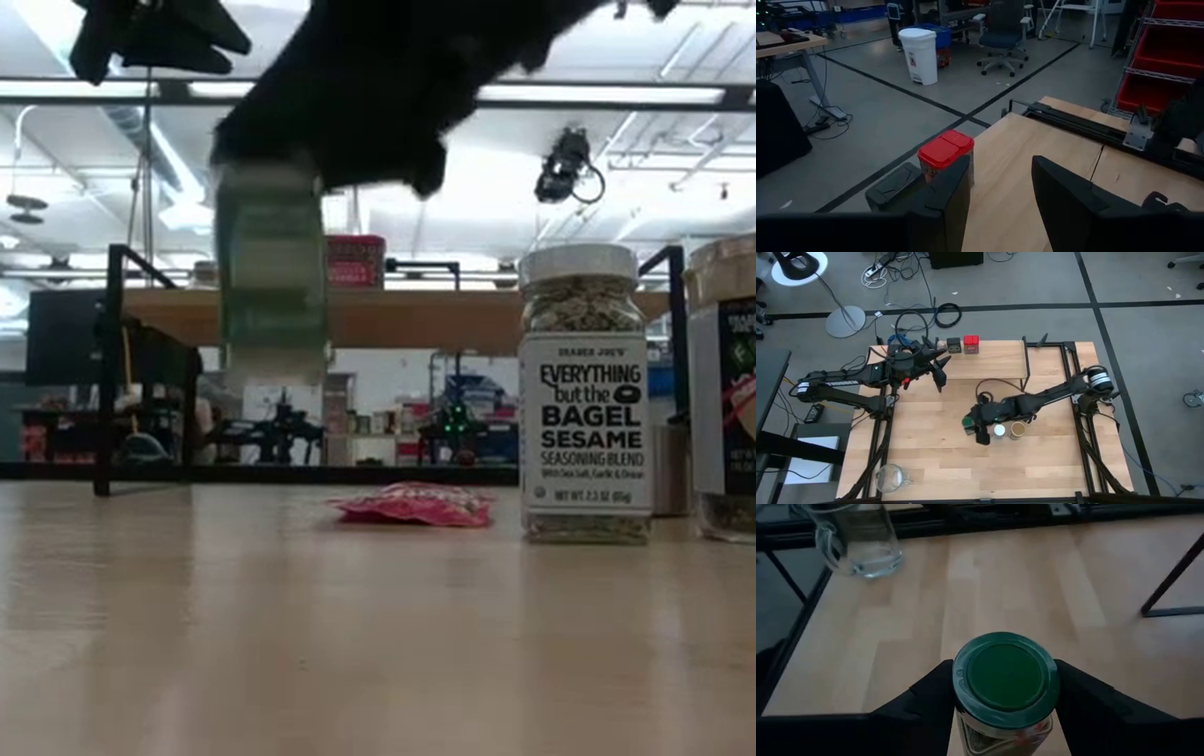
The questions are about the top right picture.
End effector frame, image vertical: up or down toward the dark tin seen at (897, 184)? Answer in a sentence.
The gripper, to aim squarely at the dark tin seen at (897, 184), must move in the image down.

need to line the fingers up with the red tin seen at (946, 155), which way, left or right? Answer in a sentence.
Aligning the TCP with the red tin seen at (946, 155) requires a shift to the left.

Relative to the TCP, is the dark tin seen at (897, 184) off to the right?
No.

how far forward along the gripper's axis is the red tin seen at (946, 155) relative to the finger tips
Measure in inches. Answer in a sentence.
Counting only the direction the gripper points, the red tin seen at (946, 155) is ahead of the jaw tips by 5.6 inches.

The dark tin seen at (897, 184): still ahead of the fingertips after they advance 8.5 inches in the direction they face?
No.

